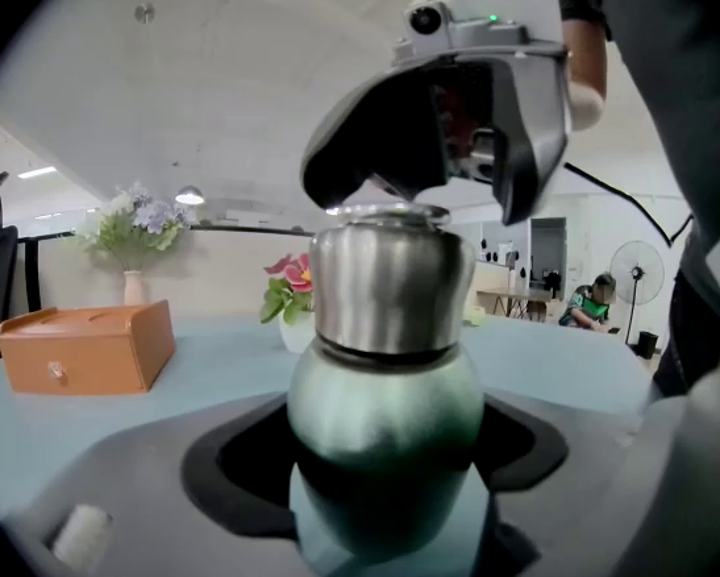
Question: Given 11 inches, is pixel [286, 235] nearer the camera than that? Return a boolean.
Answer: False

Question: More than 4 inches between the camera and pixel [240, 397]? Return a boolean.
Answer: True

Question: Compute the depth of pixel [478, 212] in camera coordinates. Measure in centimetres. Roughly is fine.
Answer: Around 366 centimetres.

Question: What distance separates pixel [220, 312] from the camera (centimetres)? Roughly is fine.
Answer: Around 52 centimetres.

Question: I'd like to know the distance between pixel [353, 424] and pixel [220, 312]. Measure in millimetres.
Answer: Around 609 millimetres.

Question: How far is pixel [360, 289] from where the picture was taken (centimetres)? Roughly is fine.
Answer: Around 6 centimetres.

